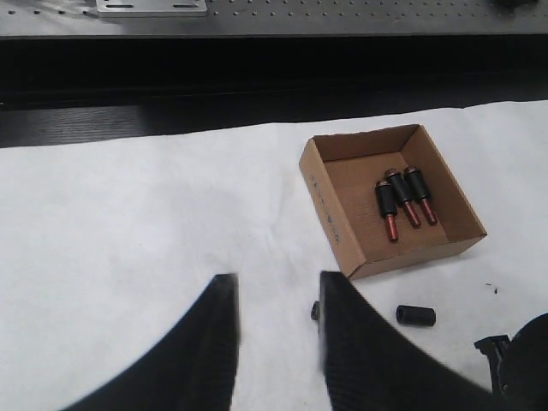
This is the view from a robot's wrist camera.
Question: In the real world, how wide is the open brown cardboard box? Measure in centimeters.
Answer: 15.9

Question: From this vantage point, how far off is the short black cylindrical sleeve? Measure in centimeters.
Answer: 41.4

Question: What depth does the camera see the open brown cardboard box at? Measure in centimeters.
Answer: 45.0

